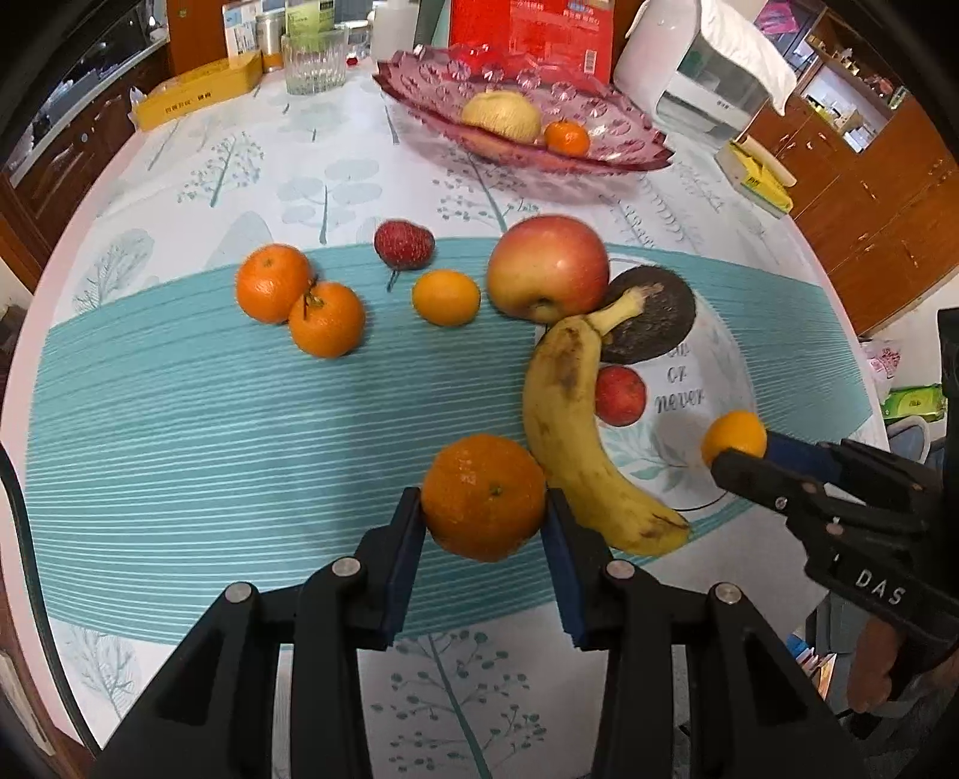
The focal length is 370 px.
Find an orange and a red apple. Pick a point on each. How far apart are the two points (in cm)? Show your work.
Orange: at (484, 488), depth ≈ 9.9 cm
Red apple: at (547, 271), depth ≈ 16.9 cm
Offset across the image ≈ 9.4 cm
Depth offset = 16.9 − 9.9 = 7.0 cm
Straight-line distance = √(offset across the image² + depth offset²) = √(9.4² + 7.0²) = 11.7 cm
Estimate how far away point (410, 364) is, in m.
0.195
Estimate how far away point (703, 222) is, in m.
0.328
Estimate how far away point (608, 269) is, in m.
0.184
